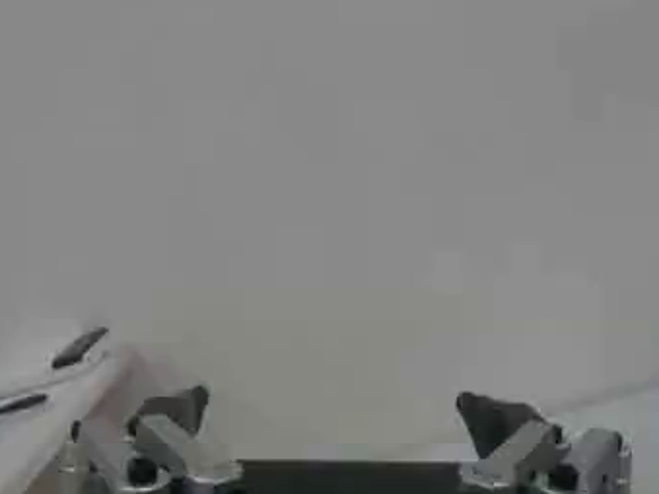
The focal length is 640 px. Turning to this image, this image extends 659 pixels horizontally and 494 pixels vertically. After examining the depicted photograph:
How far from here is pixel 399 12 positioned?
61.9 cm

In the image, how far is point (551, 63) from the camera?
0.62m

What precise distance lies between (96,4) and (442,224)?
0.42 m

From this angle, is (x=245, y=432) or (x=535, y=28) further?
(x=245, y=432)

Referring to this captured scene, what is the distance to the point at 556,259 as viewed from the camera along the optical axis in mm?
656

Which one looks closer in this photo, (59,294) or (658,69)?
(658,69)

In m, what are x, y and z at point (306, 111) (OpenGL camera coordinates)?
(-0.024, 0.136, -0.646)

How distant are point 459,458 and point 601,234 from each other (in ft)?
0.88

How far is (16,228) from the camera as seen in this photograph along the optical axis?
697 millimetres

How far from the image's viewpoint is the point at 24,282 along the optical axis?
709 mm

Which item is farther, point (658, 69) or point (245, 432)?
point (245, 432)

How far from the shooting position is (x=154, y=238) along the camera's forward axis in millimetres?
686

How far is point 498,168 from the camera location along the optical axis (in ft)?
2.11

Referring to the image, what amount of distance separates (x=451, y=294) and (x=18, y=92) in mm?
504

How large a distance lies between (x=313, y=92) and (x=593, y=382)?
41.7 cm

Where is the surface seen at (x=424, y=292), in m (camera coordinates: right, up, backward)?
(0.099, -0.048, -0.674)

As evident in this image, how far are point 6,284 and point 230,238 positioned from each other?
266 millimetres

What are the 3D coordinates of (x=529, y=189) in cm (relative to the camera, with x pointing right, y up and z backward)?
(19.8, 5.7, -64.4)

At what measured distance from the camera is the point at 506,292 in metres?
0.67

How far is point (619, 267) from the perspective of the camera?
653 millimetres

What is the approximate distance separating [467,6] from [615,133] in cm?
18.7
